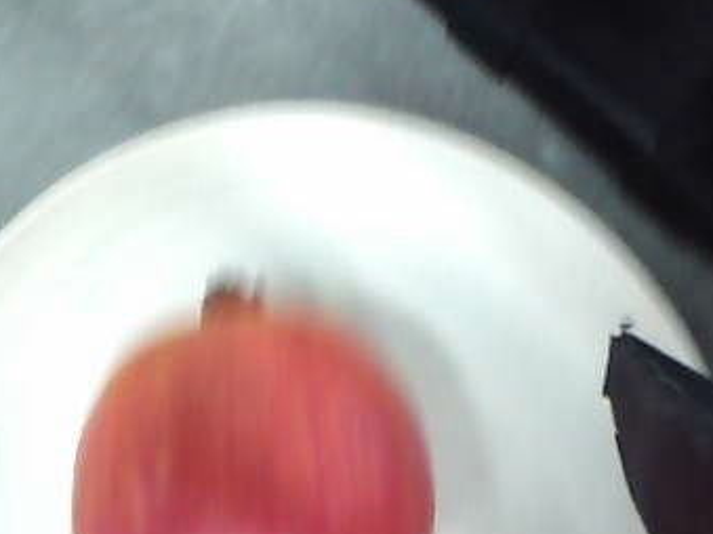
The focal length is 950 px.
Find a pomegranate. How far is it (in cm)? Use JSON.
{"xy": [253, 490], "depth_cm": 18.8}
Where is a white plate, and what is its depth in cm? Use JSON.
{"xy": [493, 291], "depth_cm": 25.7}
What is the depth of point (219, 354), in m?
0.208
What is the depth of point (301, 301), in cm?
26.2
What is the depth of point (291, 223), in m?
0.271
